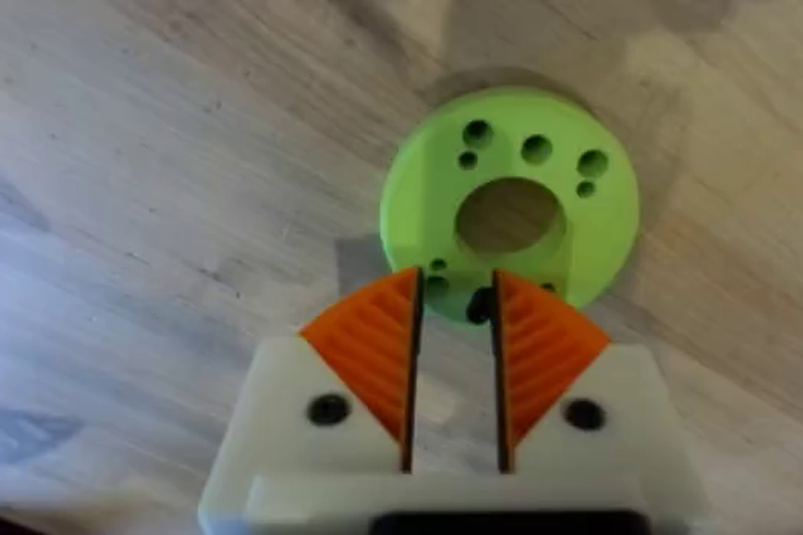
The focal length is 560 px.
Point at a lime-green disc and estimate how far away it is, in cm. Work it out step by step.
Location: (555, 169)
Endpoints: (380, 223), (636, 181)
Span in pixels = √((636 - 380)² + (223 - 181)²) = 259 px
True span ≈ 9.5 cm
Depth = focal length × true span / span in pixels = 560 × 9.5 / 259 = 20.5 cm
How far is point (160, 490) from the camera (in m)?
0.278
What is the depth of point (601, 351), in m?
0.144
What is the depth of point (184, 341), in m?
0.235
